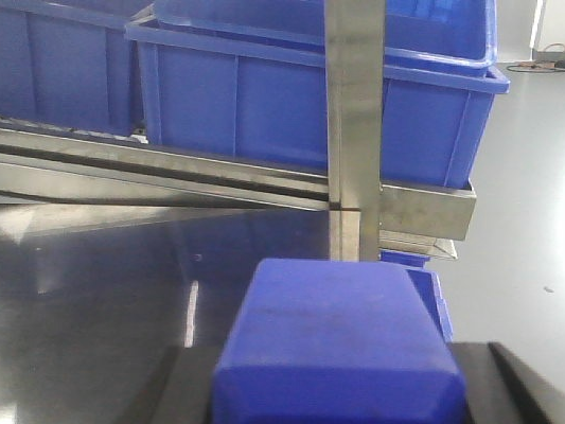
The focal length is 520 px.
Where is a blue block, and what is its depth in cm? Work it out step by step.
Pixel: (337, 376)
Opposite edges: (214, 384), (463, 384)
Size in pixels = 463 - 214 = 249 px
Physical size ≈ 3.9 cm
Depth = focal length · physical size / size in pixels = 520 · 3.9 / 249 = 8.1 cm
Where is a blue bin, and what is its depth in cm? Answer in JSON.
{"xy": [66, 60], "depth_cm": 71.5}
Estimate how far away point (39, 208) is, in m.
0.672
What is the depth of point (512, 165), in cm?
267.7
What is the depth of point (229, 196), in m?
0.688
